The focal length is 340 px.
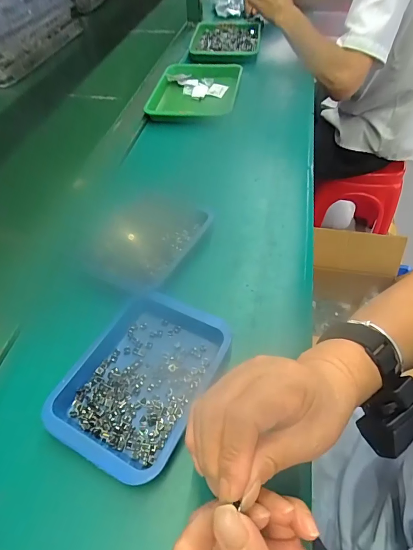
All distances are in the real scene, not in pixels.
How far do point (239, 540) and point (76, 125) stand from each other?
0.826 meters

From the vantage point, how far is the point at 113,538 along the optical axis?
25.3 centimetres

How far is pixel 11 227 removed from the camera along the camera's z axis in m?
0.895

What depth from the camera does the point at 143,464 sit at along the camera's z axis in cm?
27.6

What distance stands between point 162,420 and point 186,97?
62.3cm

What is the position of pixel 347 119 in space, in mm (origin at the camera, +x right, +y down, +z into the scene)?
(397, -437, 969)

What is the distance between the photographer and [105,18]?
1220 millimetres

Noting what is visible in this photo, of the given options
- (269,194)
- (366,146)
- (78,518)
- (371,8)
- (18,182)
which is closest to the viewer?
(78,518)

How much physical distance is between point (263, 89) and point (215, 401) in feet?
2.236

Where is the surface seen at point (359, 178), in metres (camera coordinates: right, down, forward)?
(0.474, -0.300, 1.065)

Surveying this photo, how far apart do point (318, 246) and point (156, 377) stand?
0.867 metres

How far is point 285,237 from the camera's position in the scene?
437 mm

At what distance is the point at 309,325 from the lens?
359 mm

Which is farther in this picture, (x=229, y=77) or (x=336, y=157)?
(x=336, y=157)

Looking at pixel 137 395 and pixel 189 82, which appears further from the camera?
pixel 189 82

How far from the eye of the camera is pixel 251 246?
0.429 meters

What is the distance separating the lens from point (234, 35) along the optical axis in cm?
87.4

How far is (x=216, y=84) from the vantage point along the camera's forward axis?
70.3 centimetres

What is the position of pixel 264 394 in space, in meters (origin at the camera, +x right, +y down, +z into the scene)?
(0.031, 0.064, 0.185)

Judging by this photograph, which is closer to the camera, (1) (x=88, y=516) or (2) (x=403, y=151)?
(1) (x=88, y=516)

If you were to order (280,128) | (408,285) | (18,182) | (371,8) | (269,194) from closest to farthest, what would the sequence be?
(408,285), (269,194), (280,128), (371,8), (18,182)

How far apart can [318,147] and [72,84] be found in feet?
2.387
